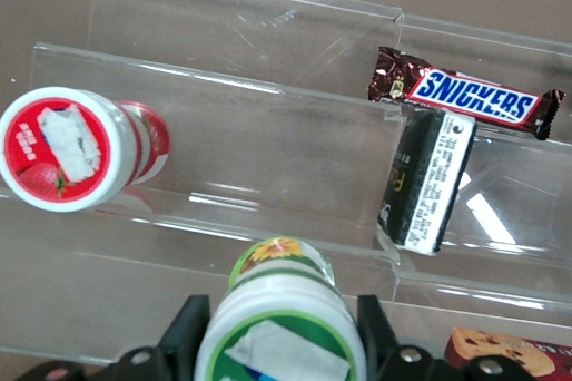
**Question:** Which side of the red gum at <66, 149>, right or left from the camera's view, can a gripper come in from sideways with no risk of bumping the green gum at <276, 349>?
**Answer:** Left.

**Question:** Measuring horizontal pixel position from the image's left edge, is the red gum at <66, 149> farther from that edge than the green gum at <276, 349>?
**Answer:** No.

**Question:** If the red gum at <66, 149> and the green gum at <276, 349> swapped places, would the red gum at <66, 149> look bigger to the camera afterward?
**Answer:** Yes.

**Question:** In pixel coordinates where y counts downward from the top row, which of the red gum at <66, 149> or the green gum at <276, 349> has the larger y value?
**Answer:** The green gum.

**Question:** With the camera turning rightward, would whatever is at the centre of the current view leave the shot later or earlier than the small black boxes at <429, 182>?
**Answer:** Earlier.

